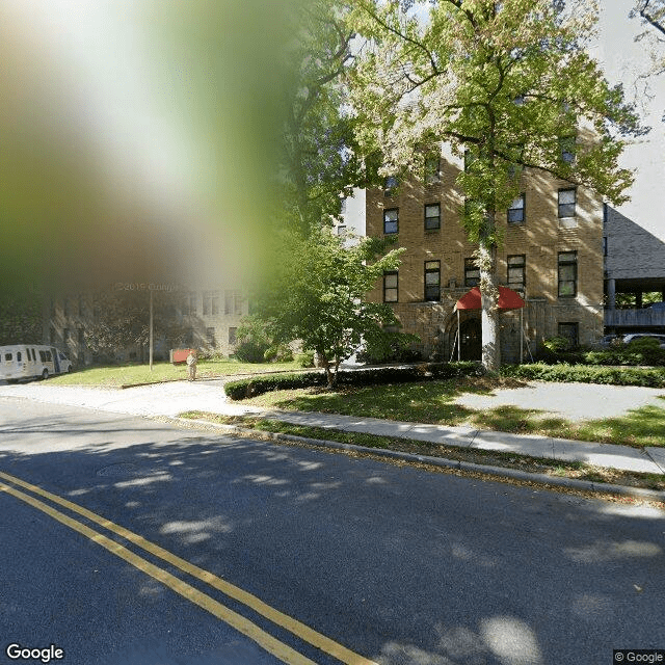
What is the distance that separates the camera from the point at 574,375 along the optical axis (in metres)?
14.8

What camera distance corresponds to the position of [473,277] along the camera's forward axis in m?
23.4

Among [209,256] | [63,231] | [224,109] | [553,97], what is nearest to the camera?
[553,97]

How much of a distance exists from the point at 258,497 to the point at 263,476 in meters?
0.91

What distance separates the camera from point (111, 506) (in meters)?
5.55

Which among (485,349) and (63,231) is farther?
(63,231)

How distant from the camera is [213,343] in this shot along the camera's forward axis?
114 feet

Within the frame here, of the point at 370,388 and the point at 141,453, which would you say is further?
the point at 370,388

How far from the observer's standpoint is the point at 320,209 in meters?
21.0

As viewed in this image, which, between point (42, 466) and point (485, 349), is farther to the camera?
point (485, 349)

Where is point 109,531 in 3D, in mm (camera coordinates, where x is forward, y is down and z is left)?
(4824, 2478, 2775)

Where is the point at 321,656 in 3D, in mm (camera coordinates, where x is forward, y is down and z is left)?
(2883, 2408, 81)

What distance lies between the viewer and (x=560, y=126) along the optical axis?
15102mm

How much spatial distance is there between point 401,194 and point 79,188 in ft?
60.9

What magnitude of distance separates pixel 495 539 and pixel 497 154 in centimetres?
1560

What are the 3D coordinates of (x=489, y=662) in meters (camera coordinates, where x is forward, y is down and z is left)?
(2.81, 2.39, -1.14)

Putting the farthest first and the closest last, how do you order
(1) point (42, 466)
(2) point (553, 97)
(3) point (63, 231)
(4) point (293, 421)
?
1. (3) point (63, 231)
2. (2) point (553, 97)
3. (4) point (293, 421)
4. (1) point (42, 466)

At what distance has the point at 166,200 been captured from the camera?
25.0m

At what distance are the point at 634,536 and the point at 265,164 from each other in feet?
68.1

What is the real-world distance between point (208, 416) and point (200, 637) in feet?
30.3

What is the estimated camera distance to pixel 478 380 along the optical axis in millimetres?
15109

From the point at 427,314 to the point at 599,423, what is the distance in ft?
49.4

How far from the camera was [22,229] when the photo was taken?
2405 centimetres
